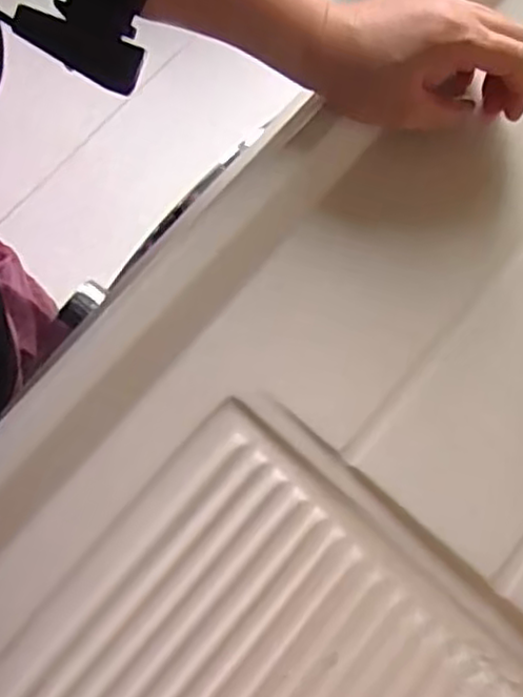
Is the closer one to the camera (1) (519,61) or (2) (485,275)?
(1) (519,61)

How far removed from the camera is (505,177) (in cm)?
42.4

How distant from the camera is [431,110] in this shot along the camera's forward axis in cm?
42.6

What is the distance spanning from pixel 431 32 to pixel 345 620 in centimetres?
31.0

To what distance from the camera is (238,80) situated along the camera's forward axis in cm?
134.5

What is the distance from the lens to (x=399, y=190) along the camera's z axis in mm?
429

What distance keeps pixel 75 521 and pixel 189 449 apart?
6.6cm

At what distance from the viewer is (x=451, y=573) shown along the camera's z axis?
419mm

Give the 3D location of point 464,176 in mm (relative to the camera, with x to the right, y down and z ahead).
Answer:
(117, -99, 425)

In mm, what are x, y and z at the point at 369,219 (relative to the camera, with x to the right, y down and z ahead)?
(63, -75, 436)

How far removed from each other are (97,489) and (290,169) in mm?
201

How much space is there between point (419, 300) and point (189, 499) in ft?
0.537

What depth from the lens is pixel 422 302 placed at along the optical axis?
43.2 centimetres

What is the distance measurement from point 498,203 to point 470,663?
0.785 feet

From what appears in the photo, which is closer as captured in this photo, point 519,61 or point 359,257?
point 519,61

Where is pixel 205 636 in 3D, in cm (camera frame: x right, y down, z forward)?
(-2.7, 14.1, 42.3)

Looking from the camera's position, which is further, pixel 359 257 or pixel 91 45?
pixel 359 257

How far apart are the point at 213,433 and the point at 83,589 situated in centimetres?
9.6

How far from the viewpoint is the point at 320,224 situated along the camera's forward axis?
0.438 meters

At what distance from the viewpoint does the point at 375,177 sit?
43.0cm

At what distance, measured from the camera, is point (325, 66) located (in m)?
0.408
